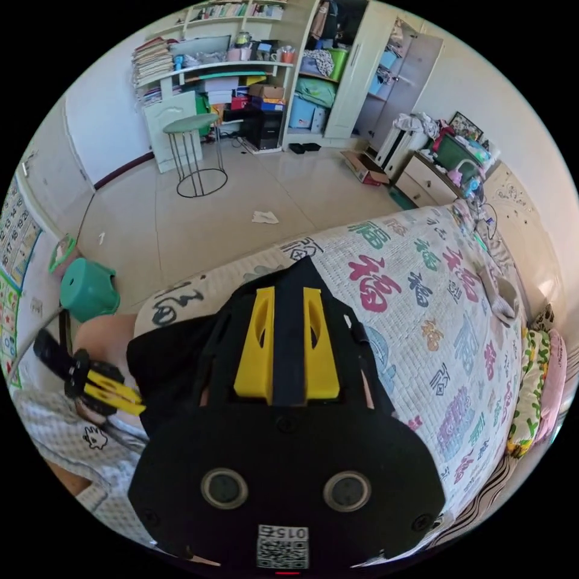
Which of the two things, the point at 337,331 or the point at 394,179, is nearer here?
the point at 337,331

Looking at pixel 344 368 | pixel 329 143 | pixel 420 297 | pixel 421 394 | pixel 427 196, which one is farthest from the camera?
pixel 329 143

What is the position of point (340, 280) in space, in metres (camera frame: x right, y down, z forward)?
(0.110, -0.025, 0.342)

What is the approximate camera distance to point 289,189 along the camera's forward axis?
127.7 centimetres

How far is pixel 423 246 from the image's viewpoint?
0.46 m

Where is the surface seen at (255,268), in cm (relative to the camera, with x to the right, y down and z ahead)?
(-6.1, -4.5, 32.2)

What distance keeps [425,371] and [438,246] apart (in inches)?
19.06

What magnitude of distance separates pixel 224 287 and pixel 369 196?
5.773 feet

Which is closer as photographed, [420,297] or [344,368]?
[344,368]

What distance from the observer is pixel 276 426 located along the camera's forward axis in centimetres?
4.3

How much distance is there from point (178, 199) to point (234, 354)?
5.050 ft

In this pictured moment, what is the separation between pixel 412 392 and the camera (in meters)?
0.27

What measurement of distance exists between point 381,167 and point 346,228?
1903 mm

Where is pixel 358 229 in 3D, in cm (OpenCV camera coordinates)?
(19.7, -17.3, 42.9)

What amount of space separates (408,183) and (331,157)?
3.184 feet

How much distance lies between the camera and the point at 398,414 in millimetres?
245

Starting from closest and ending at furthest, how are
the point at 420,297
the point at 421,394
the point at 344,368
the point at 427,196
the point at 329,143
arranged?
the point at 344,368
the point at 421,394
the point at 420,297
the point at 427,196
the point at 329,143

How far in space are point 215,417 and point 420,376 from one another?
42.7cm

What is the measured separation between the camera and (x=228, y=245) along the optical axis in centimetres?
98.8

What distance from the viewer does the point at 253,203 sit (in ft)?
3.79

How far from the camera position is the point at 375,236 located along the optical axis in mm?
422

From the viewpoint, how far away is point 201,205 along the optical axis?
108.6 centimetres

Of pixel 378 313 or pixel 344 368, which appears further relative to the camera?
pixel 378 313
